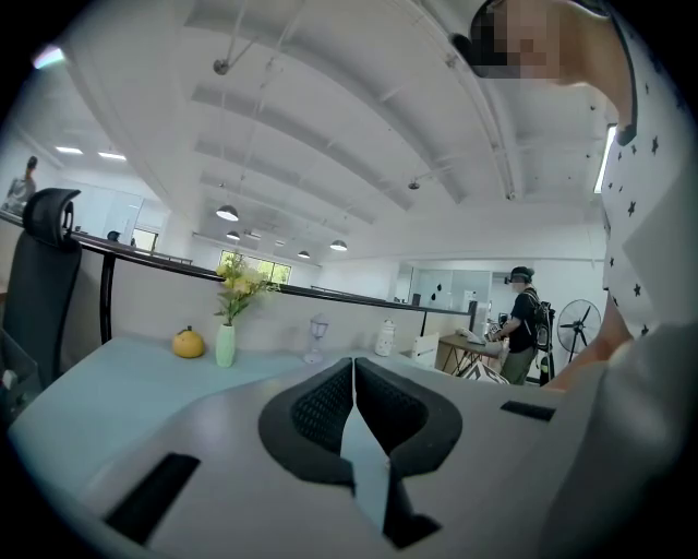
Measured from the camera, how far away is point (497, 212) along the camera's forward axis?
2.740m

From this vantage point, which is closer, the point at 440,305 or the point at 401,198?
the point at 401,198

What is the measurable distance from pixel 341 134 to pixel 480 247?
3585 mm

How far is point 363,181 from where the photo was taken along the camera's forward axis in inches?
144.69

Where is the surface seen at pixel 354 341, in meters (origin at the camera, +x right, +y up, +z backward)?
(0.026, -0.341, -0.834)

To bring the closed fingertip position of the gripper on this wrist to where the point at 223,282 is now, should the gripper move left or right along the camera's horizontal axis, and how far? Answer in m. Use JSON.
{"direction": "left", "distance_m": 0.415}

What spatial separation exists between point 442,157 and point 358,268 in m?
4.156

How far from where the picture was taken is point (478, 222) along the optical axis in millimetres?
3085

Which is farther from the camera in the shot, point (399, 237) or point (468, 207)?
point (399, 237)

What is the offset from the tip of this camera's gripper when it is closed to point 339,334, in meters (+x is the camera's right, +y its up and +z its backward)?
(-0.058, -0.229, -0.664)

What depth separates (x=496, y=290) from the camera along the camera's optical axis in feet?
12.651

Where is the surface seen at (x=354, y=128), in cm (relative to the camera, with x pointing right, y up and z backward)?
(8.4, 254.0, -225.6)

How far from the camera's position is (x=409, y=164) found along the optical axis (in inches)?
111.86

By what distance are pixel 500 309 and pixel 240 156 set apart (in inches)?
306.92

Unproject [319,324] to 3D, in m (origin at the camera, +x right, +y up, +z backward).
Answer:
(-0.111, -0.173, -0.571)

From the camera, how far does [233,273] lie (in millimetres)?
409

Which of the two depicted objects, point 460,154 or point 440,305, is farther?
point 440,305

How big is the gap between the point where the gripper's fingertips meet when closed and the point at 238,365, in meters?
0.511

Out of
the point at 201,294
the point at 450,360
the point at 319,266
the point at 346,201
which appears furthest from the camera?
the point at 319,266

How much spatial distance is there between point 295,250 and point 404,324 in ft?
18.595

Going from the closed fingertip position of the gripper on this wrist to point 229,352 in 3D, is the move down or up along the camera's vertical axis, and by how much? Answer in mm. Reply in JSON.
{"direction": "down", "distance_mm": 161}

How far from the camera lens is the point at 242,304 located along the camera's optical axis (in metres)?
0.435

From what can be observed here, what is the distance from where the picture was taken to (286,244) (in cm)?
581.4

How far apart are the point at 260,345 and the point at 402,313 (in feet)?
2.898

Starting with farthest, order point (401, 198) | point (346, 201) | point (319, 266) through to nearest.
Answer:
point (319, 266) > point (346, 201) > point (401, 198)

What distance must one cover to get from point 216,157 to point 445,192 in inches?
213.30

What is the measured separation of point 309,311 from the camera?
0.681 metres
